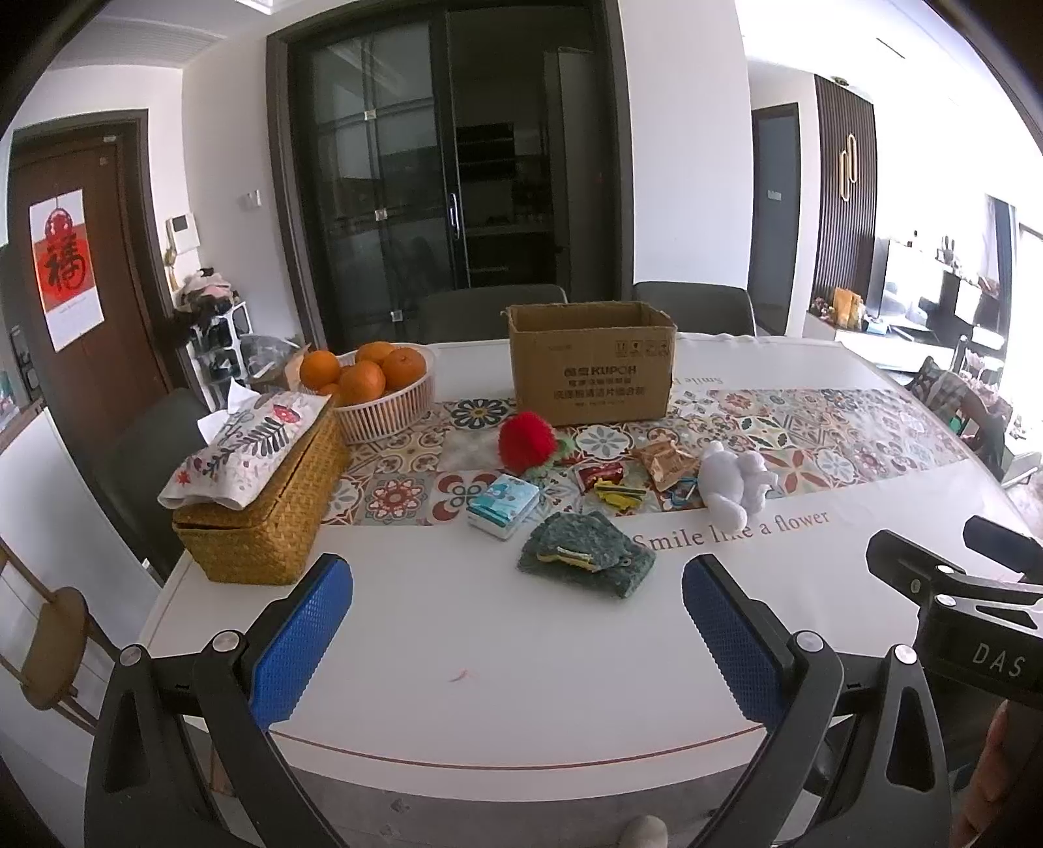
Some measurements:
Which is less likely to get stuck when fed through a small hole, the cardboard box @ (x=585, y=363) or the white plush animal?
the white plush animal
If the camera were centred on the red plush ball and should pan to centre the white plush animal, which pan direction would be an error, right or left?
left
If image x increased to the left instead, would the x of the white plush animal minus the x of the red plush ball be negative or positive?
negative
Suppose a life-size photo of the cardboard box @ (x=585, y=363) is scaled to the real-world size of the white plush animal. Does it get enlarged?
no
